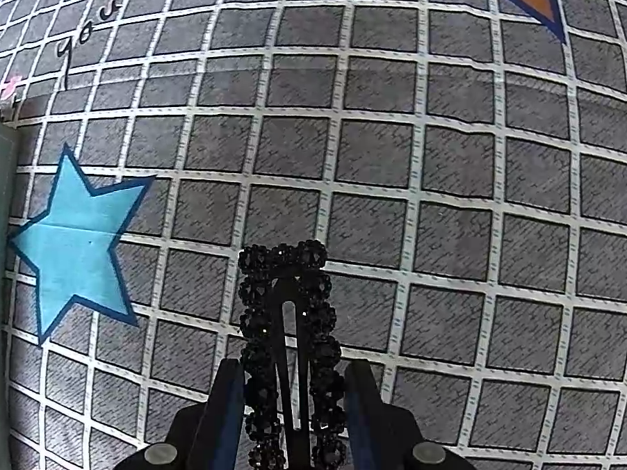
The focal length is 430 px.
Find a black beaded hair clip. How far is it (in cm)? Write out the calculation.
Position in the image: (281, 273)
Opposite edges: (247, 375), (336, 369)
Apparent span = √((336 − 247)² + (375 − 369)²) = 89 px
Real span ≈ 2.5 cm
Depth = focal length × real span ÷ apparent span = 430 × 2.5 ÷ 89 = 12.1 cm
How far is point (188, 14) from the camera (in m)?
0.243
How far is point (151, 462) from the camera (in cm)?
7.5
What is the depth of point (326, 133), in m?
0.211
